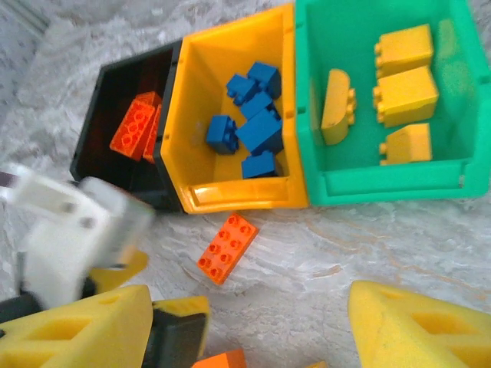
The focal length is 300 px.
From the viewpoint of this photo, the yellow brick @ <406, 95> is 24.1 cm away.
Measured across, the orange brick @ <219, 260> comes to 3.2 cm.
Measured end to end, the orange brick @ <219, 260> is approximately 6.2 cm.
